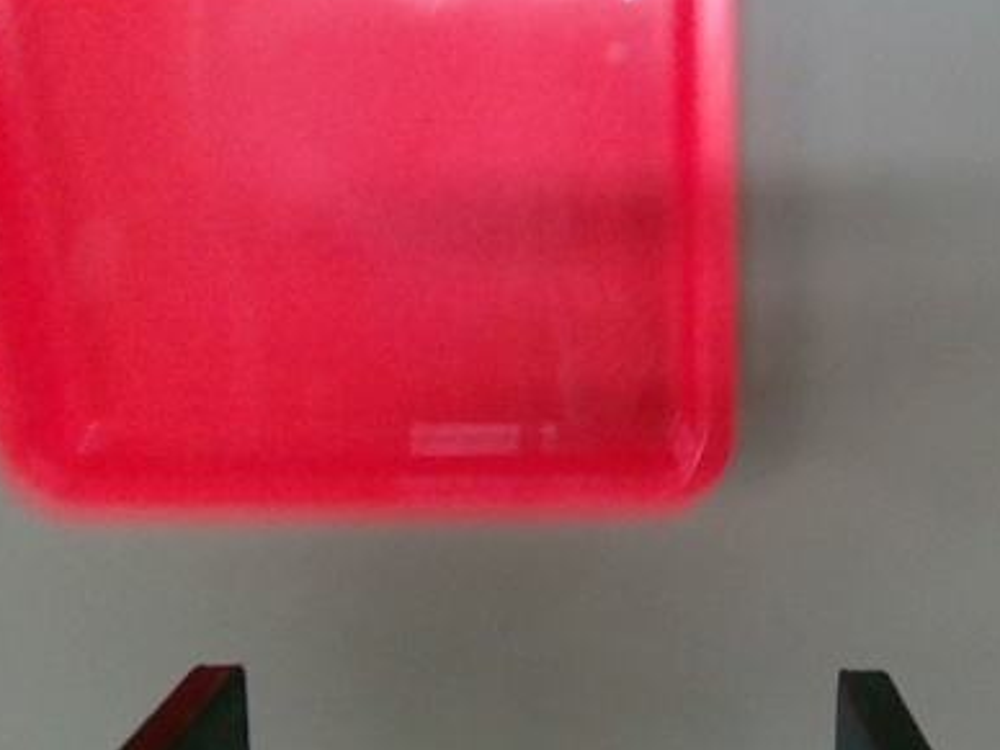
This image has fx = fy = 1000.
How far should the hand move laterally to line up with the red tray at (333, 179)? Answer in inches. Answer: 4.3 inches left
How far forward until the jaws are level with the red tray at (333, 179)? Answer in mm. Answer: 274 millimeters
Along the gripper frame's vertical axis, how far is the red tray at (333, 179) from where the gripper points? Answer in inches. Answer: 3.8 inches up
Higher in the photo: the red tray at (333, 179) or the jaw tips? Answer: the red tray at (333, 179)
